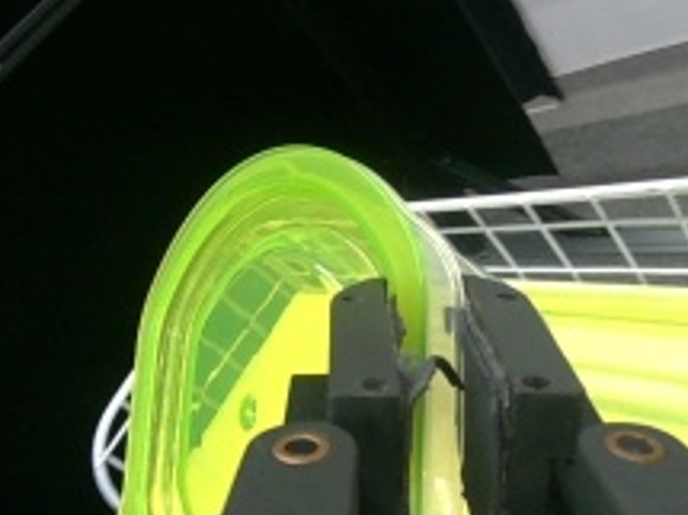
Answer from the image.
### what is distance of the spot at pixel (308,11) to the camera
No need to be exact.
I'd estimate 132 centimetres.

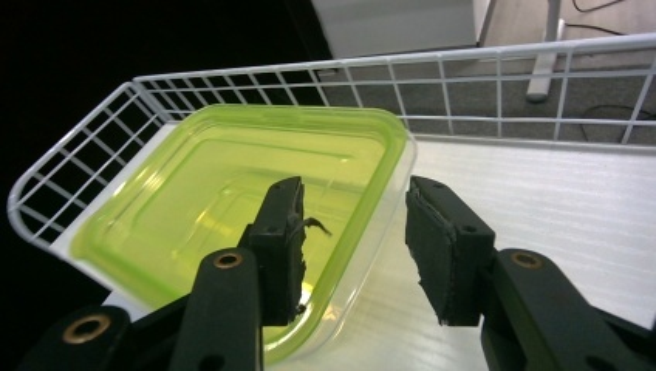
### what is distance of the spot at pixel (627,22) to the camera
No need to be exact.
I'd estimate 134 centimetres.

